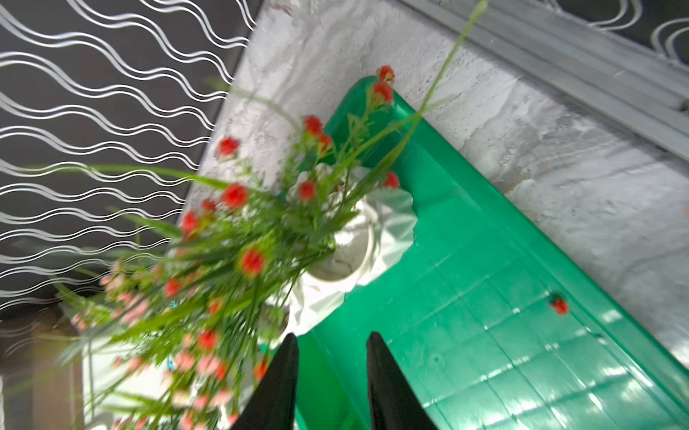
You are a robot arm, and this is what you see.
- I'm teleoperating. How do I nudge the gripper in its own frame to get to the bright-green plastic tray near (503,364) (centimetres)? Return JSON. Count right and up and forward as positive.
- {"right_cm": 12.6, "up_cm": -9.0, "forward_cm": 5.3}
